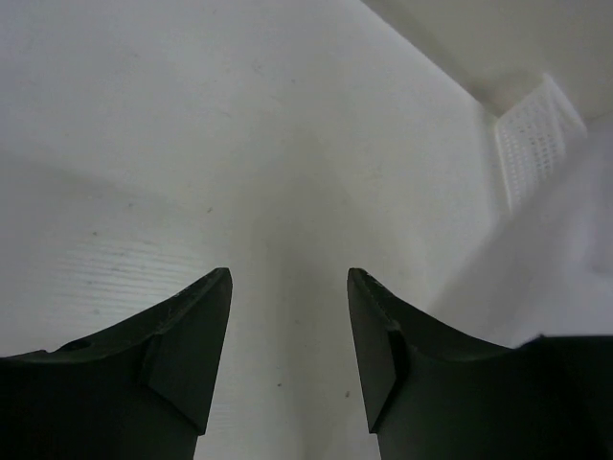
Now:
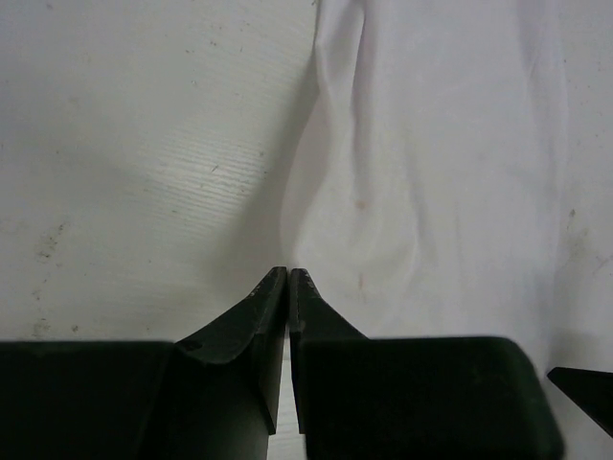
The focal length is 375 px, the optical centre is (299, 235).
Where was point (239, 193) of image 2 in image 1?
hidden
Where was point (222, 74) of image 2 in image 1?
[125, 297]
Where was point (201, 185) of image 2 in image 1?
hidden
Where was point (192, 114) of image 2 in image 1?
hidden
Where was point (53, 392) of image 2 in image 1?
on the gripper
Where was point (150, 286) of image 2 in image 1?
out of view
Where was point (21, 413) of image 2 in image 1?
on the gripper
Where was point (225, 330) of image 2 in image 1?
on the gripper
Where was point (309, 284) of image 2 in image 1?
on the gripper
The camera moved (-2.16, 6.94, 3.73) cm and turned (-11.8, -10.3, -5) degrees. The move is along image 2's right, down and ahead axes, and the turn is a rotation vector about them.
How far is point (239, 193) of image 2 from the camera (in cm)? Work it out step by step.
In image 1: hidden, so can't triangulate
Estimated depth ≈ 20.5 cm
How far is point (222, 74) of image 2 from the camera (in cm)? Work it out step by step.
In image 1: (125, 297)
Lens distortion: small
With the camera's turn undone = (125, 297) rotated by (11.8, 10.3, 5) degrees = (201, 206)
Shift in y = 206 - 74 = 132 px
Pixels from centre = 206 - 235 = -29 px
Depth = (focal length * move down - pixels from centre * move ahead) / shift = (375 * 6.94 - (-29) * 3.73) / 132 = (2602.5 - (-108.17)) / 132 = 2710.67 / 132 = 20.5 cm
